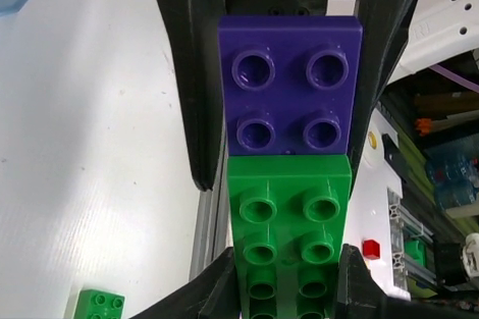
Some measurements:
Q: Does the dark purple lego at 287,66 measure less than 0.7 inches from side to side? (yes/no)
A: No
